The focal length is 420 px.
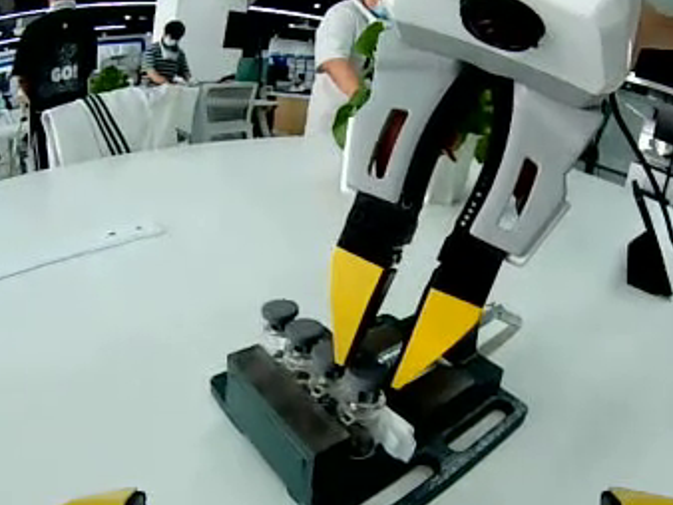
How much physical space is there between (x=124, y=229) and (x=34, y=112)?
6.614 ft

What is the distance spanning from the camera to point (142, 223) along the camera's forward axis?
0.507 meters

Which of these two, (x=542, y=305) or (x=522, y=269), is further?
(x=522, y=269)

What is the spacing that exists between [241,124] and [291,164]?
94.23 inches

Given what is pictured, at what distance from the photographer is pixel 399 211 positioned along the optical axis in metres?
0.152

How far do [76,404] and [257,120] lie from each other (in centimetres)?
328.9

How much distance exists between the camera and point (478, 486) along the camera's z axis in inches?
7.21

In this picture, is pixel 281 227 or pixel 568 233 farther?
pixel 568 233

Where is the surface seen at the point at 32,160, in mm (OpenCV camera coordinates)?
(-1667, -579, 1841)

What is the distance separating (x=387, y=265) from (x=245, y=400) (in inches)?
4.02

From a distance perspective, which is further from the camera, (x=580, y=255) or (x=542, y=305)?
(x=580, y=255)

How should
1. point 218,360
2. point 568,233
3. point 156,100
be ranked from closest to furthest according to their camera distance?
point 218,360
point 568,233
point 156,100

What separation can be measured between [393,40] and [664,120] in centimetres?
483.5

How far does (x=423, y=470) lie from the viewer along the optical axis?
0.194m

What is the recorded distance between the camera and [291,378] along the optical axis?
0.630 feet

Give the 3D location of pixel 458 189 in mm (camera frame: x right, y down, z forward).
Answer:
(207, -111, 695)

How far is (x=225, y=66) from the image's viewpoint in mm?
4533

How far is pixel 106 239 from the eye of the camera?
45.1 centimetres

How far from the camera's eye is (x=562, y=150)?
0.129m

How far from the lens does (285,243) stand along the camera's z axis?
0.474 m

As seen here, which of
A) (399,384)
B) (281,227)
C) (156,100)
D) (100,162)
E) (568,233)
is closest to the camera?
(399,384)

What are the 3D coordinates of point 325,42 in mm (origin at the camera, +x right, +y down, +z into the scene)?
(-50, -779, 1415)

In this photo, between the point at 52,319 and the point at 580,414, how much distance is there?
41.7cm
